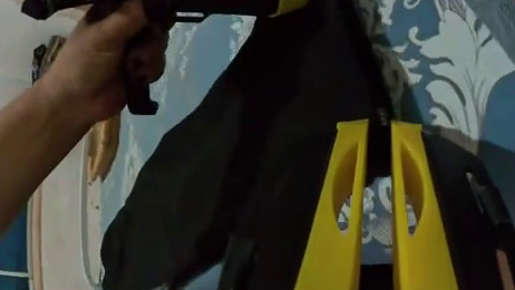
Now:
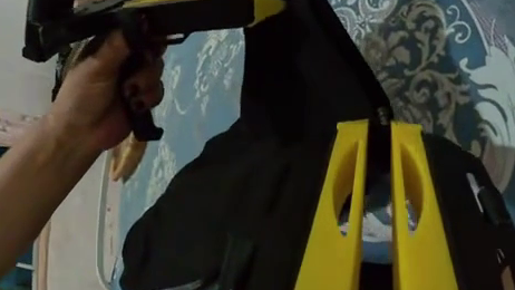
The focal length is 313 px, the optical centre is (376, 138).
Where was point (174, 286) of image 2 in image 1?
[151, 287]
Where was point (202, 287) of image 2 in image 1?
[173, 287]
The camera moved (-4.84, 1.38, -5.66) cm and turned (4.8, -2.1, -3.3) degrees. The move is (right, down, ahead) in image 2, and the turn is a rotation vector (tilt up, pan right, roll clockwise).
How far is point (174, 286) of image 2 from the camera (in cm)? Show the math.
Match in image 1: (151, 287)
Lens distortion: too large to triangulate
Depth ~ 56.9 cm
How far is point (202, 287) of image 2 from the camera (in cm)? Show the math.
Match in image 1: (173, 287)
Lens distortion: too large to triangulate
Depth ~ 53.1 cm
